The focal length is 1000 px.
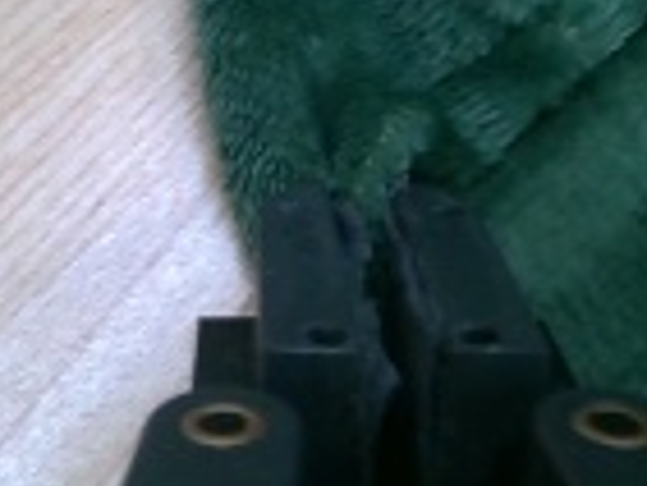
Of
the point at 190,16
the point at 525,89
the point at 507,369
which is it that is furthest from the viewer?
the point at 190,16

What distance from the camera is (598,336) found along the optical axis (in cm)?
9.2

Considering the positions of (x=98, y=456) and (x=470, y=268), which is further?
(x=98, y=456)

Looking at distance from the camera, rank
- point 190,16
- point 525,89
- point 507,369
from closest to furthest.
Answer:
1. point 507,369
2. point 525,89
3. point 190,16

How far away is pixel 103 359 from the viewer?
0.349 feet

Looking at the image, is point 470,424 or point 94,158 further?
point 94,158

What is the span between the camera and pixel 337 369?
7.6 centimetres

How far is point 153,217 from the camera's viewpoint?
4.40 inches

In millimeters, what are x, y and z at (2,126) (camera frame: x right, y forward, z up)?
(-37, 112, 13)

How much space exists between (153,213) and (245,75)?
24 millimetres

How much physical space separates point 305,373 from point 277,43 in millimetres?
35

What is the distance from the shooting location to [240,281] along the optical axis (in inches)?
4.37

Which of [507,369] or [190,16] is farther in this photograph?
[190,16]

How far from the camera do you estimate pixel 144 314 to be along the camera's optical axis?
10.9 centimetres

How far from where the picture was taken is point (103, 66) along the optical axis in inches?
4.55

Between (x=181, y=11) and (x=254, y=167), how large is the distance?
31 millimetres

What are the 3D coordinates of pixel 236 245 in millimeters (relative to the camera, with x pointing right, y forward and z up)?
(-10, 109, 0)

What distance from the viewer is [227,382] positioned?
0.268ft

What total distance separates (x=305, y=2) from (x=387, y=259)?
1.03 inches

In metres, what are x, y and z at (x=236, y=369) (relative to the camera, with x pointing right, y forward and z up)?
(-0.007, 0.083, -0.010)

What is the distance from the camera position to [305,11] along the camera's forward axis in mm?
95

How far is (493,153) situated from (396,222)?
0.012 meters

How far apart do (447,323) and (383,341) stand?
1.1 cm
